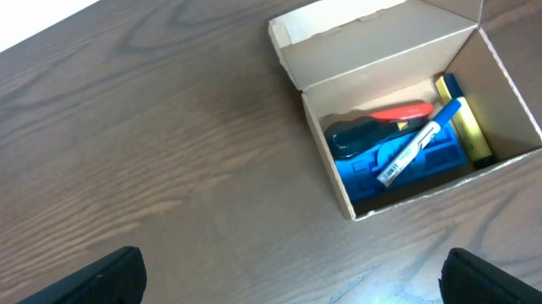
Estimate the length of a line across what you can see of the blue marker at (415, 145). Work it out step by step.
Actual span: about 12.8 cm
Endpoints: (381, 182), (457, 100)
Span in the image = sqrt((457 - 381)^2 + (182 - 100)^2) = 112 px
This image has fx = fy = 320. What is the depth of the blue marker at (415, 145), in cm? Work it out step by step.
Distance from the camera = focal length * actual span / span in the image = 320 * 12.8 / 112 = 36.6 cm
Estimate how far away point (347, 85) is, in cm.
34.9
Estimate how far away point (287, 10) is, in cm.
46.0
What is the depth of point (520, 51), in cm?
41.2
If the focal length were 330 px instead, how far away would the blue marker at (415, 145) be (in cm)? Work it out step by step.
Distance from the camera = focal length * actual span / span in the image = 330 * 12.8 / 112 = 37.7 cm
